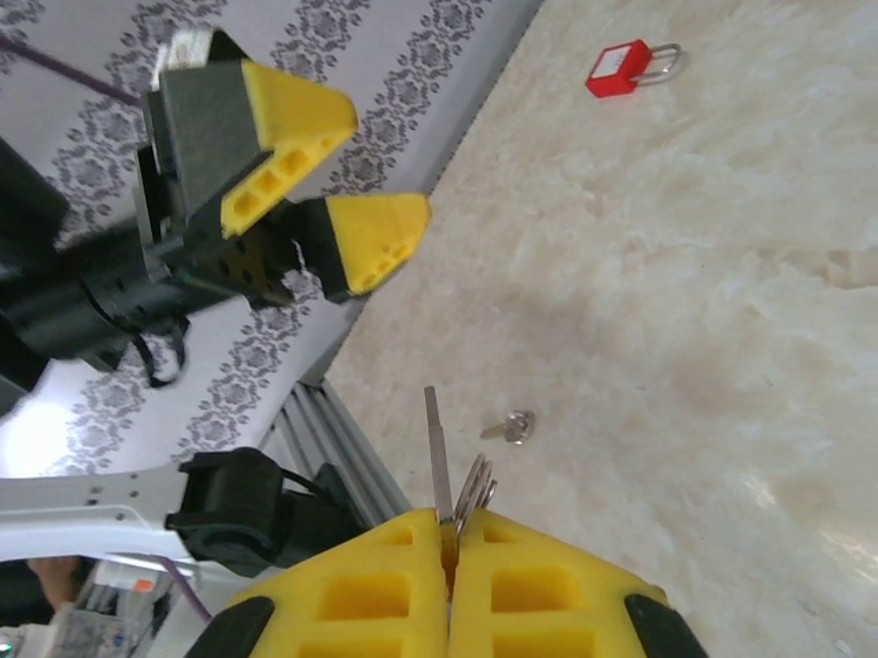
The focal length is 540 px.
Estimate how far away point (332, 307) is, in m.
0.770
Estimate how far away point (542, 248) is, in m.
0.462
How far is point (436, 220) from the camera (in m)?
0.650
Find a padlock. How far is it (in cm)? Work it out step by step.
Location: (618, 74)
Endpoints: (588, 77), (679, 55)
Span in the image = sqrt((679 - 588)^2 + (77 - 55)^2) = 94 px
True span: about 7.5 cm
Depth = focal length * true span / span in the image = 540 * 7.5 / 94 = 43.1 cm
